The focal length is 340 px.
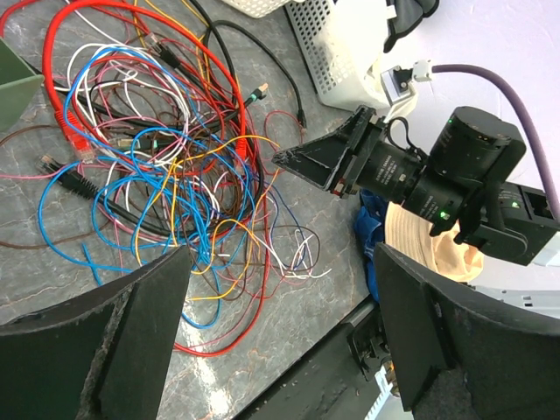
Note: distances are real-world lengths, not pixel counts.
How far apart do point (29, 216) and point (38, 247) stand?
2.3 centimetres

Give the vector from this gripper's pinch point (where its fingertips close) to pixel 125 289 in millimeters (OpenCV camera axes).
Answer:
(-42, 3, -56)

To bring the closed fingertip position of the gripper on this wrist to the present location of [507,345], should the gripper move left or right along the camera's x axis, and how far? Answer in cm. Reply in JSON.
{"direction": "right", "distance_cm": 4.1}

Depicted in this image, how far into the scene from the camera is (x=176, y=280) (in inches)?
5.08

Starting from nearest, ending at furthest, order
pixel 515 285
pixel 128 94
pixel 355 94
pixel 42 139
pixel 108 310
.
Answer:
pixel 108 310
pixel 42 139
pixel 128 94
pixel 355 94
pixel 515 285

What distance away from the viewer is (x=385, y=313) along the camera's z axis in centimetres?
13.0

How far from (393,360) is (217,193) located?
0.943ft

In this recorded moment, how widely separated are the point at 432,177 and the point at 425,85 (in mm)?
513

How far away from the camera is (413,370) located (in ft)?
0.34

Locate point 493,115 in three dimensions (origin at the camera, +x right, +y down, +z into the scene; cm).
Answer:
(19.3, -8.9, 31.5)

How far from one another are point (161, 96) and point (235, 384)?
30.1 centimetres

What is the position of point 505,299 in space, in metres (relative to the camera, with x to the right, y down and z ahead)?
(0.287, 0.115, 0.442)

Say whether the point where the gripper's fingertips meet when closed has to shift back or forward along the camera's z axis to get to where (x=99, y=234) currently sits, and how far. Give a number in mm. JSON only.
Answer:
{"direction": "forward", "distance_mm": 101}

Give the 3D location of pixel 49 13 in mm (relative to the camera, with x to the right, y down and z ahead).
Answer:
(-205, -173, 297)

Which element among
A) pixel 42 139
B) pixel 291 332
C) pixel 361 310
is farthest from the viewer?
pixel 361 310

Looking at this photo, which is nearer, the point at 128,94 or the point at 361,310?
the point at 128,94

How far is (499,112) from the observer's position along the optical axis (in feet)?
2.25

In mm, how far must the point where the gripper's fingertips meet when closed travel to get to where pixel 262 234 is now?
268

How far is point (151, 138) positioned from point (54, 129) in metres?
0.08

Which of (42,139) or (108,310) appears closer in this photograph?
(108,310)

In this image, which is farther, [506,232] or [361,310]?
[361,310]

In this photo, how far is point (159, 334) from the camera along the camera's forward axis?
4.39 inches

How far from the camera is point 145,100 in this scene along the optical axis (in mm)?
344

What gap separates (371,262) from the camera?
1.897 feet

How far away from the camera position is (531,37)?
25.35 inches

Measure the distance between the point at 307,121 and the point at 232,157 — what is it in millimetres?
255

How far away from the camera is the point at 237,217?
372 millimetres
